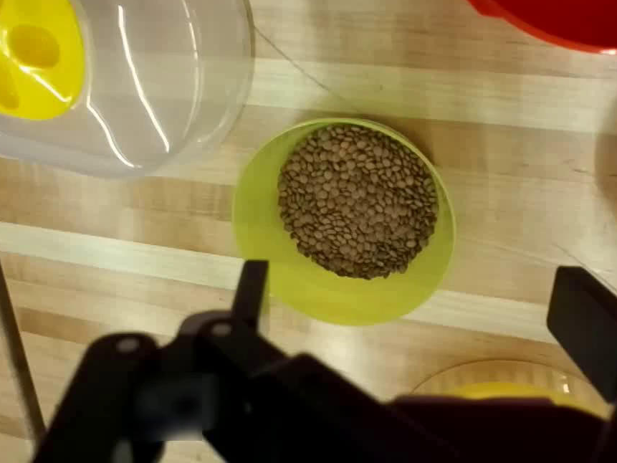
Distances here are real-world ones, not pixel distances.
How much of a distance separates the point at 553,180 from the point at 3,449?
58.3 centimetres

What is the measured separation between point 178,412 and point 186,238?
0.258m

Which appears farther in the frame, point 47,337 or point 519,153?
point 47,337

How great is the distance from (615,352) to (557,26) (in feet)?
0.394

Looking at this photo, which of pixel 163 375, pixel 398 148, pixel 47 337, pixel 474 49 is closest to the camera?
pixel 163 375

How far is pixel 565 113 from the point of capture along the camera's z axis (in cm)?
26.3

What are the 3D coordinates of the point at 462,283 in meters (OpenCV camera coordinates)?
(0.094, 0.032, 0.320)

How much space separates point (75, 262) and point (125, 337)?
1.064 feet

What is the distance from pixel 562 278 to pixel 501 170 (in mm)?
142

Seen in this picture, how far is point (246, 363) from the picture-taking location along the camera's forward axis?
10.2cm

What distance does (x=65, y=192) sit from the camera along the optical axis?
0.375 metres

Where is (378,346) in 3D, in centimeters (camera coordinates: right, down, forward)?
(4.8, 7.9, 36.0)

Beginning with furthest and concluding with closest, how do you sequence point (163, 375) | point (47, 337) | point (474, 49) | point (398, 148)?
point (47, 337) → point (398, 148) → point (474, 49) → point (163, 375)

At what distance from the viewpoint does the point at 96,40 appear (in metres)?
0.272

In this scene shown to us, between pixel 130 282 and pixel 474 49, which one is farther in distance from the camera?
pixel 130 282

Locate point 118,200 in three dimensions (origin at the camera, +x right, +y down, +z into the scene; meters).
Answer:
(-0.131, -0.022, 0.365)

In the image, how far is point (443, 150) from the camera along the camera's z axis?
28.8cm

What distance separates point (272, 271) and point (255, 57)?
12.4cm

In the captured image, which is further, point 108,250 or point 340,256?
point 108,250

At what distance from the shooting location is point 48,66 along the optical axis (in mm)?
274

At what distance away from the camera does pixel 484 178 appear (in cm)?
28.8

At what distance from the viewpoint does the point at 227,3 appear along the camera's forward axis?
282 mm

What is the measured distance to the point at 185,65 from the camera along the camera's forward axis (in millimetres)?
305
